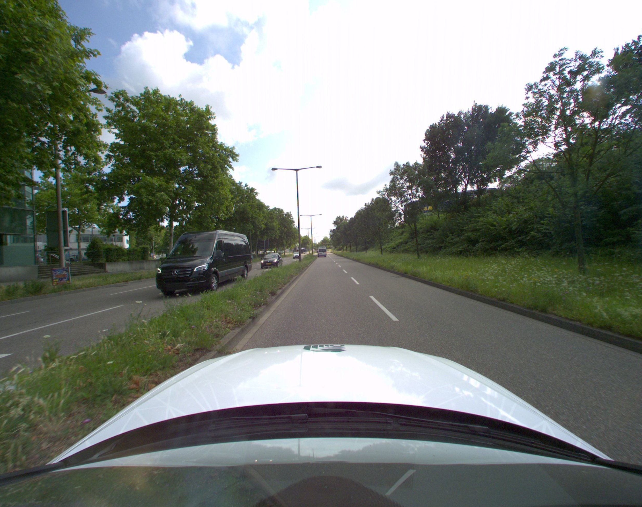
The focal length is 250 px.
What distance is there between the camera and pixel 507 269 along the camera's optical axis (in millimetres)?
11131

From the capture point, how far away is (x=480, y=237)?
18244mm

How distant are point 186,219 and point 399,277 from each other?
21002mm

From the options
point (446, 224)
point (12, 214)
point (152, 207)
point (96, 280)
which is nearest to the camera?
point (12, 214)

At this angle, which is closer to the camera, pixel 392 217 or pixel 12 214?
pixel 12 214

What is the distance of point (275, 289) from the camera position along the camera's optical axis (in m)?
8.04

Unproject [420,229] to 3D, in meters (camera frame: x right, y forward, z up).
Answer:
(13.31, 33.60, 3.16)

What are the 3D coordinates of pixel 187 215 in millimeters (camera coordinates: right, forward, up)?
(-12697, 23910, 3580)

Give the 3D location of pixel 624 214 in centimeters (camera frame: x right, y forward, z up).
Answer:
(1239, 1023, 159)

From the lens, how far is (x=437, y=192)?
26.4 metres

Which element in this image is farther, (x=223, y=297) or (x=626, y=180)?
(x=626, y=180)

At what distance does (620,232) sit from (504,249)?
5.78 m

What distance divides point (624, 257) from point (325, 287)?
36.8 ft

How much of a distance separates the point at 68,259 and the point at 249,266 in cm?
2551

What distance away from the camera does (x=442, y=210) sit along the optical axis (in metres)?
27.3

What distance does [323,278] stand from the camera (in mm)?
14156

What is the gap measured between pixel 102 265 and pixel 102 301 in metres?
24.0

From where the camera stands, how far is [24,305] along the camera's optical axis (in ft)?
31.7

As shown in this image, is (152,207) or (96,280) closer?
(96,280)

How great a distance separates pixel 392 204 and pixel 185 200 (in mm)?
18586

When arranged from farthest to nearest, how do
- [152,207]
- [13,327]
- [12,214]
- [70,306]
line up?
[152,207]
[12,214]
[70,306]
[13,327]

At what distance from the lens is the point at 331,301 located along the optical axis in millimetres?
7652

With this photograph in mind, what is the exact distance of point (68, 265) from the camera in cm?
2429
